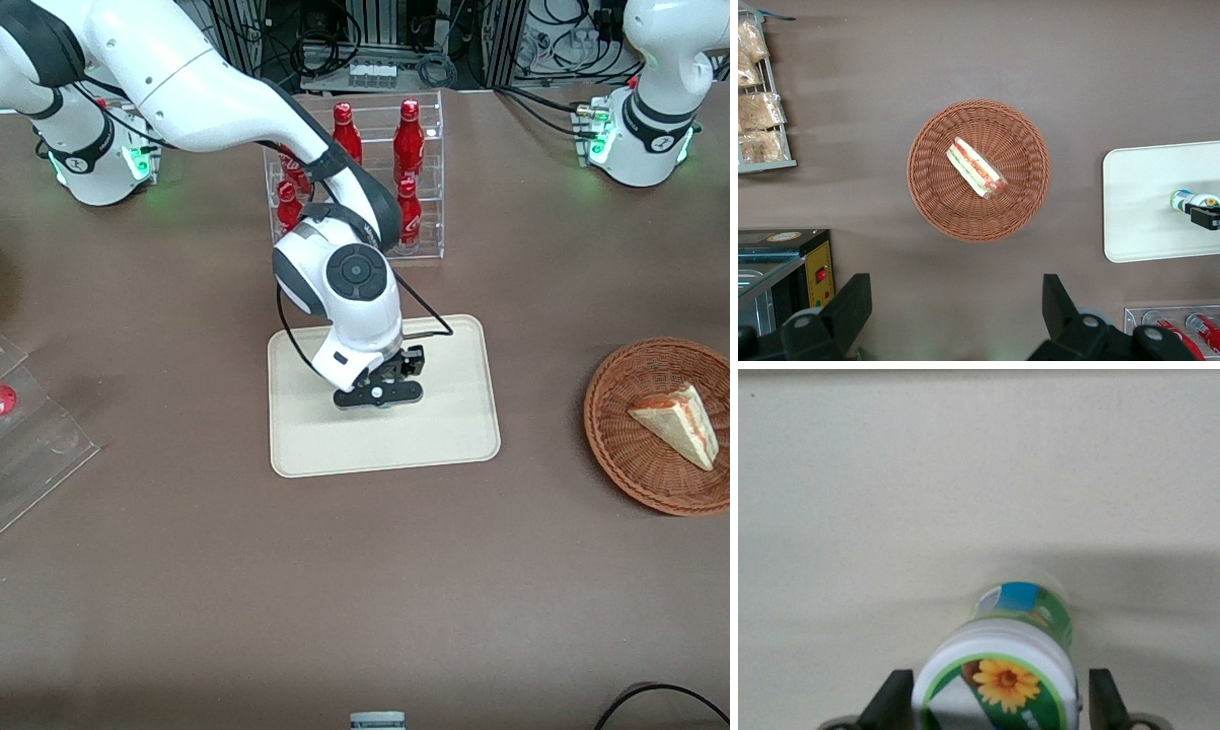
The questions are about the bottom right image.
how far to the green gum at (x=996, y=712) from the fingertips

2.5 cm

